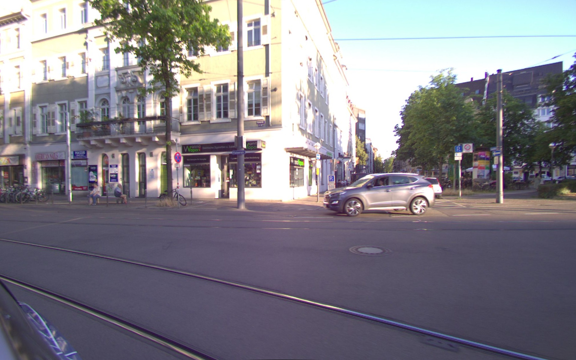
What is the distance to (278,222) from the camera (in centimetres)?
1036

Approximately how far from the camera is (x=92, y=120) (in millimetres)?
23347

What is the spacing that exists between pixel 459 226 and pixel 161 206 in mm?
13937

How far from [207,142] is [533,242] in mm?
17701

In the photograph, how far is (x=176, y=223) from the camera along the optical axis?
33.8 feet

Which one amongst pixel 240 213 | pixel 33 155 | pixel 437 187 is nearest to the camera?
pixel 437 187

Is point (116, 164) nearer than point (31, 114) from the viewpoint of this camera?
Yes

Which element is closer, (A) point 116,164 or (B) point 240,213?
(B) point 240,213

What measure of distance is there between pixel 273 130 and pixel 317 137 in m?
10.3

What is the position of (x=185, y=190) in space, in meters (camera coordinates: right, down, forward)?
(-6.82, 0.75, 20.84)

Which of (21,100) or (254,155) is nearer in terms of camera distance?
(254,155)

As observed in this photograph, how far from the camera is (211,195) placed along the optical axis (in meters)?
20.2

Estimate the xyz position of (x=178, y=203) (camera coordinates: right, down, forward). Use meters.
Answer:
(-5.94, 1.36, 16.85)

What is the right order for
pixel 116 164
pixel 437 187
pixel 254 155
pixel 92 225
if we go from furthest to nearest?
pixel 116 164, pixel 254 155, pixel 437 187, pixel 92 225

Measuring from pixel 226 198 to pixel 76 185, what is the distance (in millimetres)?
13352

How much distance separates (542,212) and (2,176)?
40342 mm

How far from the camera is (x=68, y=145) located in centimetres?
2037

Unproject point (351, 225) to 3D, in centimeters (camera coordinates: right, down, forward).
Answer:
(214, 143, 939)

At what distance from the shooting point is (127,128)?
22.8m

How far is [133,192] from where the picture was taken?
2232 centimetres

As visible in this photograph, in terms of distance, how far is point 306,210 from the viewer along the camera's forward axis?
49.2 feet

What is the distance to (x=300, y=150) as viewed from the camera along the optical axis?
61.4ft

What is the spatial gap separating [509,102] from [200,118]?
101ft
